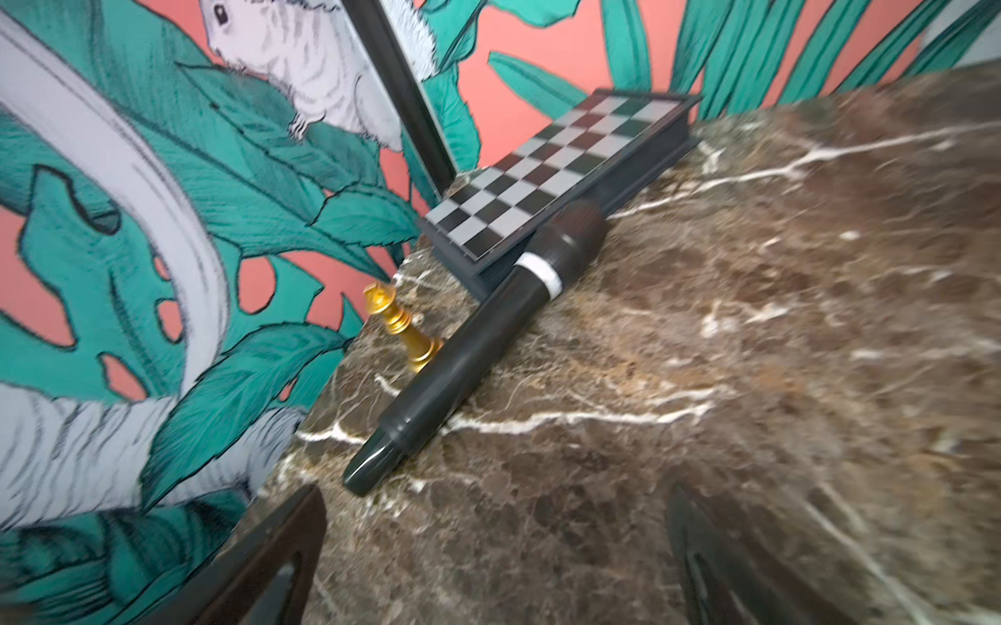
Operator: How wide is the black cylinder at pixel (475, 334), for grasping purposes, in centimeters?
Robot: About 3.2 cm, judging by the image.
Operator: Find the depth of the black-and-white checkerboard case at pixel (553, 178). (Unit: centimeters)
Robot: Roughly 30.0 cm.
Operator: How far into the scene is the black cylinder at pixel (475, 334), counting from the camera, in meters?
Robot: 0.223 m.
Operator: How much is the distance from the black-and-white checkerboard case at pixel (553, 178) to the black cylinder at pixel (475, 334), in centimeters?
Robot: The distance is about 15.5 cm.
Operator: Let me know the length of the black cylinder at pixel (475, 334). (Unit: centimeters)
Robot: Maybe 23.3 cm.
